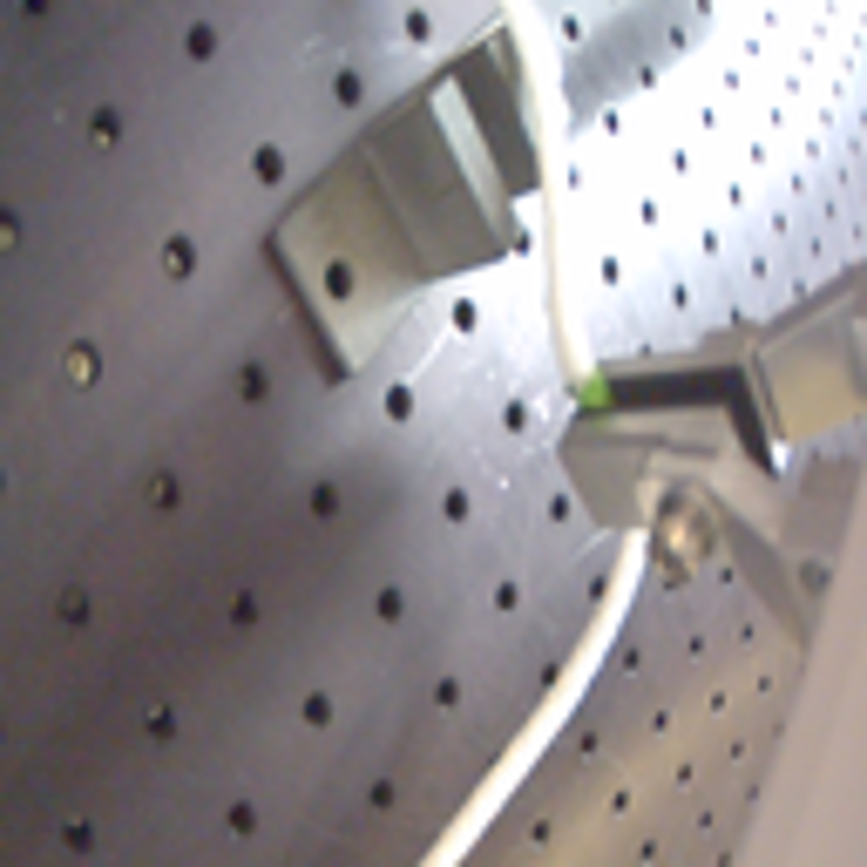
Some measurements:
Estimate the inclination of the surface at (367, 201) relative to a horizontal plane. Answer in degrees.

1°

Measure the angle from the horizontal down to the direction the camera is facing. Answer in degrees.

56°

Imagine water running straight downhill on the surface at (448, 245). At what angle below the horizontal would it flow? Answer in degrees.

88°

